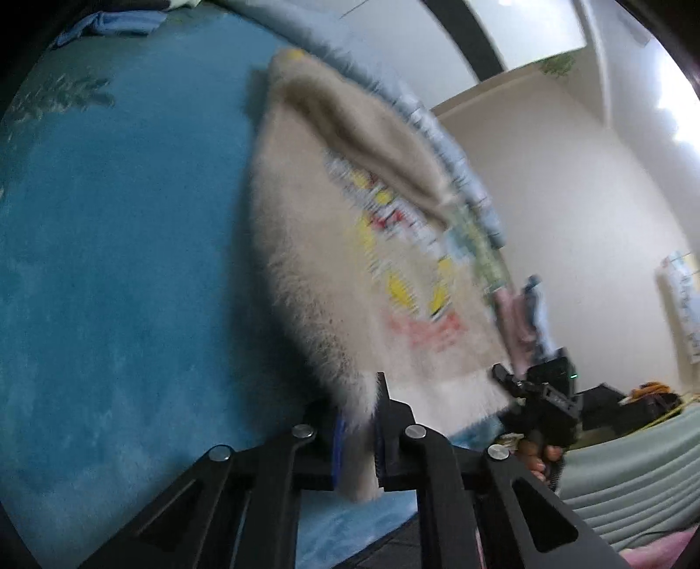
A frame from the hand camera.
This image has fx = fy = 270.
I want to know how far pixel (x=507, y=475) is from pixel (x=184, y=384).
[a] 7.0cm
[b] 12.2cm
[b]
How much larger is the depth of pixel (x=292, y=83) than that of pixel (x=184, y=384)?
[a] 9.6cm
[b] 17.4cm
[a]
Which is more close to camera, pixel (x=337, y=506) or pixel (x=549, y=132)?
[a] pixel (x=549, y=132)
[b] pixel (x=337, y=506)
[b]
pixel (x=180, y=258) further from lens than pixel (x=507, y=475)
[a] Yes
[b] No
[a]
